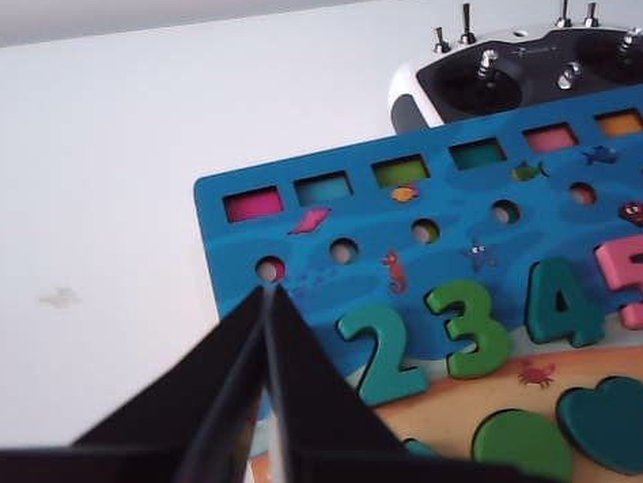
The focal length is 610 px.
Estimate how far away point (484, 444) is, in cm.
21.0
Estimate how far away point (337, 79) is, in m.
0.463
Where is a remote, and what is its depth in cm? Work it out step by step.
Pixel: (534, 75)
Edge pixels: (393, 79), (634, 29)
Apparent span = √((634 − 393)² + (79 − 29)²) = 246 px
Physical span ≈ 14.2 cm
Depth = focal length × physical span / apparent span = 610 × 14.2 / 246 = 35.2 cm
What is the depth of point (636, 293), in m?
0.242
